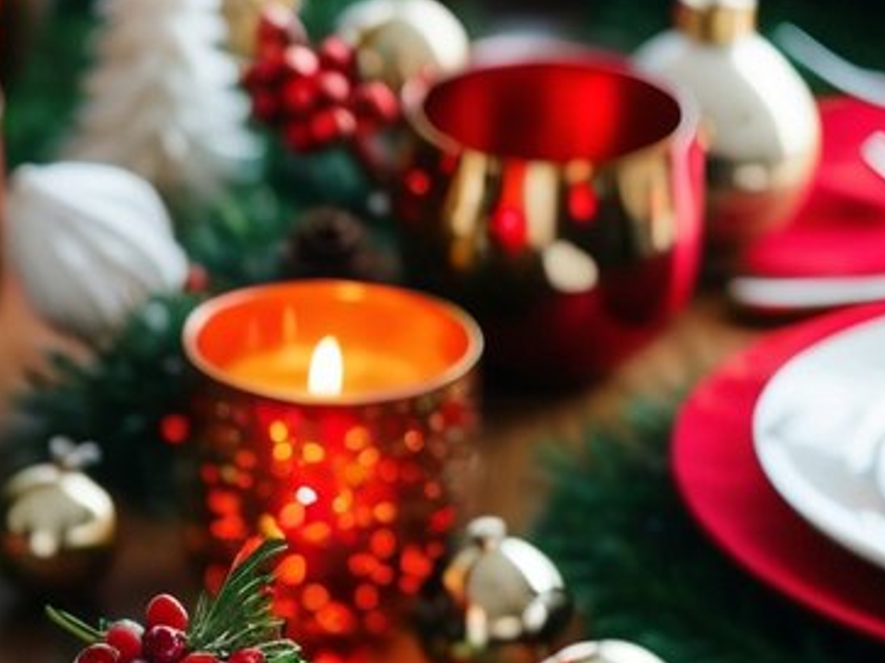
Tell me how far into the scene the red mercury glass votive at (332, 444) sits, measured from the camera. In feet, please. The depth is 4.6 feet.
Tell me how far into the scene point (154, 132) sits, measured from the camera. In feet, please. The depth is 5.6 feet.
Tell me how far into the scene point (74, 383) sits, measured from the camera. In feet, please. The depth is 5.1 feet.
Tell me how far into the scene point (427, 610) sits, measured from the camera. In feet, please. The depth is 4.6 feet.
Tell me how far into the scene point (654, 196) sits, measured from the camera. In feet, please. The depth is 5.1 feet.
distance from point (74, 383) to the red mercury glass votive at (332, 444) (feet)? approx 0.5 feet
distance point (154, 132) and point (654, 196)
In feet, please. About 0.7 feet apart.
